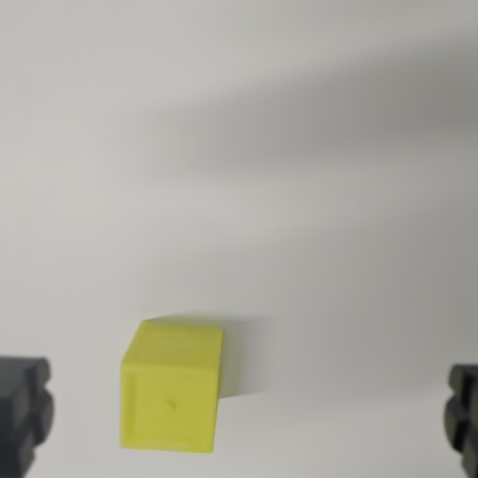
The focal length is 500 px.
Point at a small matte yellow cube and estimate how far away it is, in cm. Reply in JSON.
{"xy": [171, 358], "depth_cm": 28.4}
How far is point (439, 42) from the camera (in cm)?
28.2
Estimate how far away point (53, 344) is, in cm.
33.0
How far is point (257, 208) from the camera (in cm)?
30.6
